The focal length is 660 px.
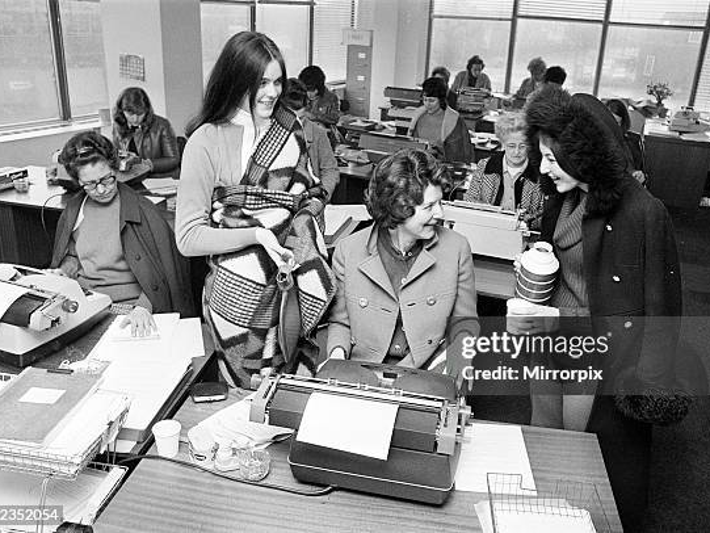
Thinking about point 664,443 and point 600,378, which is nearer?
point 600,378

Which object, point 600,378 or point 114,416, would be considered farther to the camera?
point 600,378

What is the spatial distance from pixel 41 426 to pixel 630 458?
1.67m

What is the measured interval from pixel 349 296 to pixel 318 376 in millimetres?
562

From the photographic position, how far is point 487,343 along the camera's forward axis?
2.20m

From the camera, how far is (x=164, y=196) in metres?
3.56

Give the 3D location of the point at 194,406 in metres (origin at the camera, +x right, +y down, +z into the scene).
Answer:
(-0.42, 0.37, 1.74)

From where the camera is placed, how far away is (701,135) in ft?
21.6

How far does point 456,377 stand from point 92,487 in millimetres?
918

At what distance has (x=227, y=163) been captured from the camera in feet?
6.50

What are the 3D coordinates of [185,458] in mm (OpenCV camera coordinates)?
(-393, 447, 1541)

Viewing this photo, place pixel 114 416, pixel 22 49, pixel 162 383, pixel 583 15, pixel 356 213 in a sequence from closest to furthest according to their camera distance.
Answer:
pixel 114 416 → pixel 162 383 → pixel 356 213 → pixel 22 49 → pixel 583 15

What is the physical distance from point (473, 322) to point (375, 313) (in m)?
0.31

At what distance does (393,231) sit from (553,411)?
0.78 meters

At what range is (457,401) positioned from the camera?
4.89 ft

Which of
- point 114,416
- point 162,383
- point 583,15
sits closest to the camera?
point 114,416

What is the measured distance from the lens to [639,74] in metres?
8.04

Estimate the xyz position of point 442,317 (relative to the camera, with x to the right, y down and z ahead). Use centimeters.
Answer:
(28, 16, 205)

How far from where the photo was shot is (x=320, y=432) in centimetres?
137

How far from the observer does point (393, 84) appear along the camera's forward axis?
30.0 feet

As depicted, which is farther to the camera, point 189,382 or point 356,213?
point 356,213

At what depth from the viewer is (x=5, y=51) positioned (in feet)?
17.2

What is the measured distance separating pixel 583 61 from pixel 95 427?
8.29 m
